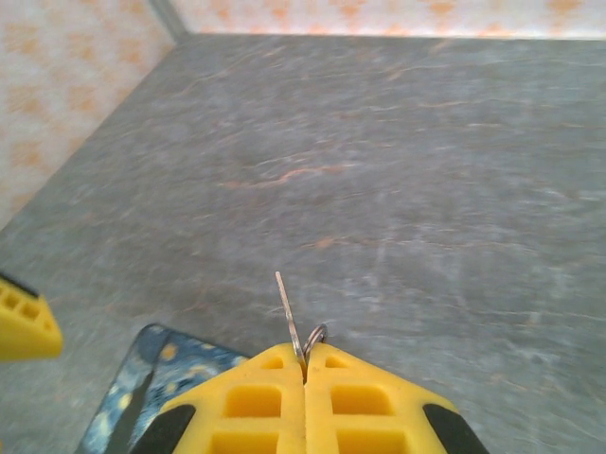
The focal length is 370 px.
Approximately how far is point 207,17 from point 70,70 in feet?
0.92

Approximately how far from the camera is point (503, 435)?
0.25 m

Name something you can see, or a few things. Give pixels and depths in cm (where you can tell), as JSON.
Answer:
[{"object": "table", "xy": [426, 142], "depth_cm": 41.4}, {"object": "key", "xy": [289, 317]}]

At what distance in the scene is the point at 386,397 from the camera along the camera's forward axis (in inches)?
2.71

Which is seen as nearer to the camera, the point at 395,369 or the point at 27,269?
the point at 395,369

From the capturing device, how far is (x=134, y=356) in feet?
0.97

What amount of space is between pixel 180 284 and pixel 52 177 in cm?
40.4

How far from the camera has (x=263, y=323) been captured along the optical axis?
361 millimetres

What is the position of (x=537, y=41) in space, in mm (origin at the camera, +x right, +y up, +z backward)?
(279, 221, -443)

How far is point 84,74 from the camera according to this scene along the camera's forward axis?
696 millimetres

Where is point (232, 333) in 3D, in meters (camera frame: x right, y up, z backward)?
(-0.074, -0.108, -0.365)

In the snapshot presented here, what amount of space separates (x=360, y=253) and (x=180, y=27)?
2.305ft

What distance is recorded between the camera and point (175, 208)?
491 mm

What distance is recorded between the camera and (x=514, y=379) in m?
0.27

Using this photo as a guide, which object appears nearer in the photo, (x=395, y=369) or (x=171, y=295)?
(x=395, y=369)

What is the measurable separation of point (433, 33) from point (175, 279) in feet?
1.56

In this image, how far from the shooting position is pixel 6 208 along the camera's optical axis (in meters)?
0.65

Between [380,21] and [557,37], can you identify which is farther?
[380,21]
